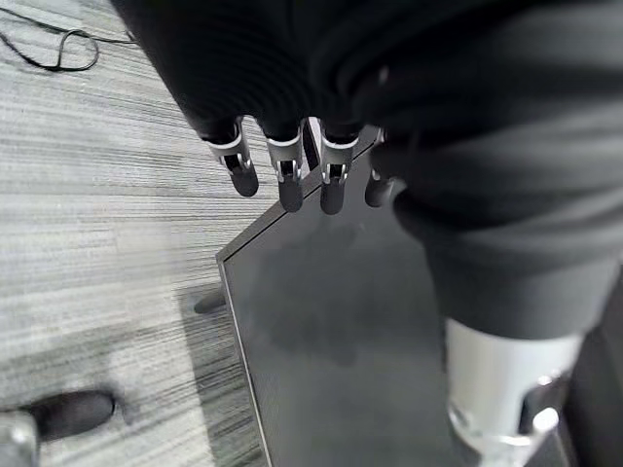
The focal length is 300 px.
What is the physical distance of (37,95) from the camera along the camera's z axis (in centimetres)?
55.8

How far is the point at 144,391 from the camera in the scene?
52.1 cm

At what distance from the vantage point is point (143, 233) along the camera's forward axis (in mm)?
591

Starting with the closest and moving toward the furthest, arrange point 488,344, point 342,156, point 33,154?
point 488,344 < point 342,156 < point 33,154

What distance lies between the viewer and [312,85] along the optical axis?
0.07 m

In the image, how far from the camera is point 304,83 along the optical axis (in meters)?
0.07

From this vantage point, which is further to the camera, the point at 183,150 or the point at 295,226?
the point at 183,150

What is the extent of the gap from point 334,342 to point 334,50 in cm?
26.9

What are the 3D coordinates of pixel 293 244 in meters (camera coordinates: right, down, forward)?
(-0.027, -0.008, 0.337)

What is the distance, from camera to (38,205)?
1.683 feet

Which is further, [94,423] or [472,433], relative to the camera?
[94,423]

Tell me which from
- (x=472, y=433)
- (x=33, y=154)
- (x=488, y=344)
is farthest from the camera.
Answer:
(x=33, y=154)

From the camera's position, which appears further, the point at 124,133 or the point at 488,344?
the point at 124,133

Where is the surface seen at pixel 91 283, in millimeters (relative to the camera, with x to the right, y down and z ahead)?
(-386, 53, 520)

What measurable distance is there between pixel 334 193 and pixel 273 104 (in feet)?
0.31

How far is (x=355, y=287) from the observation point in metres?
0.27

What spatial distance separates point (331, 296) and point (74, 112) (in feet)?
2.11

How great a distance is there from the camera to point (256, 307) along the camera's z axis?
40.3cm

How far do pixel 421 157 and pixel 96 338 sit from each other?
611 millimetres

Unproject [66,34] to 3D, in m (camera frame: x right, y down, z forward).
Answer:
(-0.514, -0.447, 0.615)

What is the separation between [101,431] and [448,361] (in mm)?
596

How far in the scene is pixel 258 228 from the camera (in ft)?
1.32
